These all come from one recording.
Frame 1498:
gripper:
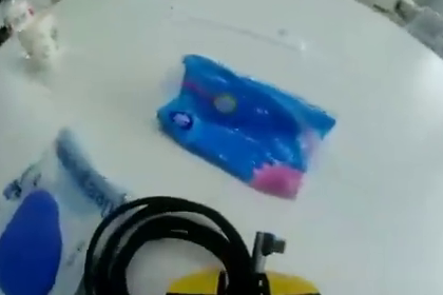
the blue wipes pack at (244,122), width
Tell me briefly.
Close to 7 cm.
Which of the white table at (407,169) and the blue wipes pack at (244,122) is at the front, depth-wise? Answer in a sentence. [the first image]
It looks like the blue wipes pack is nearer.
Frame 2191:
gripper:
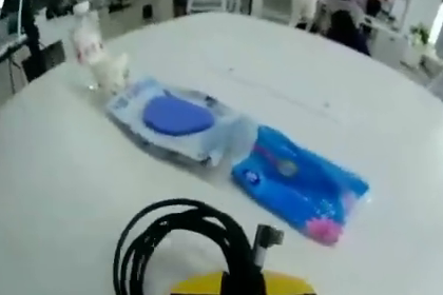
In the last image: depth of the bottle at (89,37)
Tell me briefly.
Close to 27 cm.
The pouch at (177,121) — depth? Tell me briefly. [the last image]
Somewhere near 28 cm.
